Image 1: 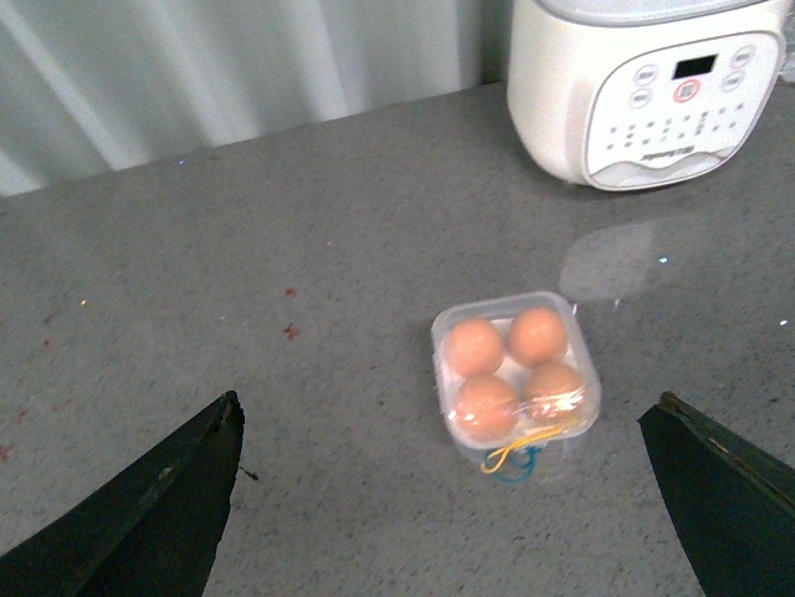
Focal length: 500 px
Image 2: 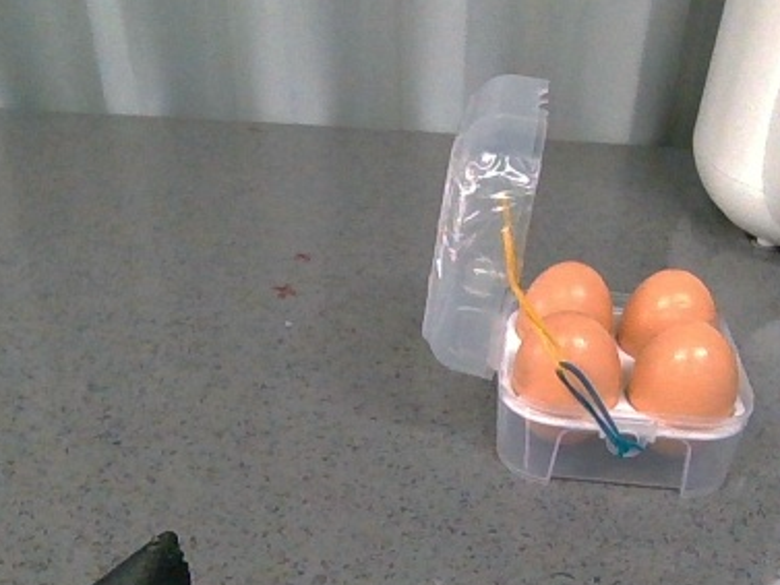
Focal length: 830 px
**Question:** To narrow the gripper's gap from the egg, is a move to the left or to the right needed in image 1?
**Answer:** right

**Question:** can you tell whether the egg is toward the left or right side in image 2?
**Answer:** right

